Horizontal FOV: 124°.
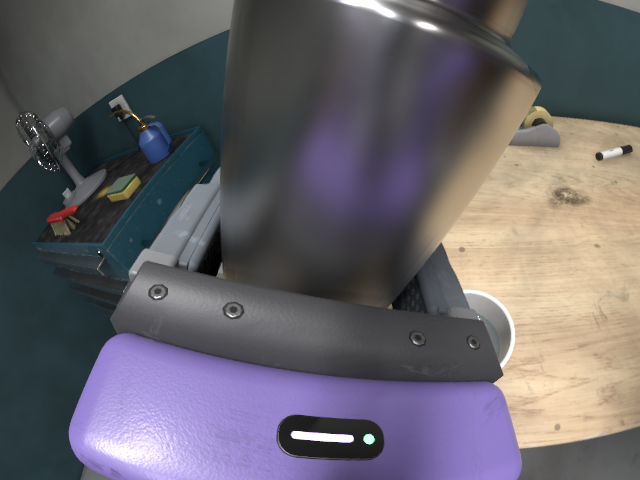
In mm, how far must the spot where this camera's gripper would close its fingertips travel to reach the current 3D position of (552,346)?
304

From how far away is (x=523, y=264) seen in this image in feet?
1.037

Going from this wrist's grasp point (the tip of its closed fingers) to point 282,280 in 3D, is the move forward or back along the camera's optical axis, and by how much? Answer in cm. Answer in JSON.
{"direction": "back", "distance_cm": 7.6}

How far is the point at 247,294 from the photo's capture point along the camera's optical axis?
0.212ft

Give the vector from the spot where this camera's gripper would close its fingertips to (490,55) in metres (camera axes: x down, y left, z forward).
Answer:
(-0.007, -0.026, -0.121)

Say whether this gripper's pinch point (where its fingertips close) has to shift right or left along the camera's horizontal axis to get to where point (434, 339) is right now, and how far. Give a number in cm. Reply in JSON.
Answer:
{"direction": "right", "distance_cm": 2.9}

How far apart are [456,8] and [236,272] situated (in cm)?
8.9

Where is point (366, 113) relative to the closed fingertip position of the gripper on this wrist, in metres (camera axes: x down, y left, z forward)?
(0.001, -0.008, -0.112)

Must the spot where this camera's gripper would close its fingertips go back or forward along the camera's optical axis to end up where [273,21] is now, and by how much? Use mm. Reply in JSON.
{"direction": "back", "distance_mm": 116}

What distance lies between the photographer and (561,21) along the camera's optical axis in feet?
1.110

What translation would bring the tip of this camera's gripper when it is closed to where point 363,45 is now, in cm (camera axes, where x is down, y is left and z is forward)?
(-0.6, -0.7, -11.9)

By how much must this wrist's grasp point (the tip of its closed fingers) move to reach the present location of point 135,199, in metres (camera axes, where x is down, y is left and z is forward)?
(-0.073, 0.423, 0.432)

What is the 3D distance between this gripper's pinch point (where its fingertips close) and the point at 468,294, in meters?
0.159

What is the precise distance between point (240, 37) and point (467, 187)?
53 millimetres

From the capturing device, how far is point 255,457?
0.122 ft

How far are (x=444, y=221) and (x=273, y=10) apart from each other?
0.178 feet

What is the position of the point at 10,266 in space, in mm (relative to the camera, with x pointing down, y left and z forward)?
(126, 1473, 847)

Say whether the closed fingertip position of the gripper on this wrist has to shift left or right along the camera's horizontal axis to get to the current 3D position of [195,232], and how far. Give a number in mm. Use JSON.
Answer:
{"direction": "left", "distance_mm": 40}

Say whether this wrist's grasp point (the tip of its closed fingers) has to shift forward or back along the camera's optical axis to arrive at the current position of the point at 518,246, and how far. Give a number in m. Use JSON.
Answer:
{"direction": "forward", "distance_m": 0.182}

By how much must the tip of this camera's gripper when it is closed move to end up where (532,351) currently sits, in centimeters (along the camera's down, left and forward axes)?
(14.0, -23.1, 9.4)
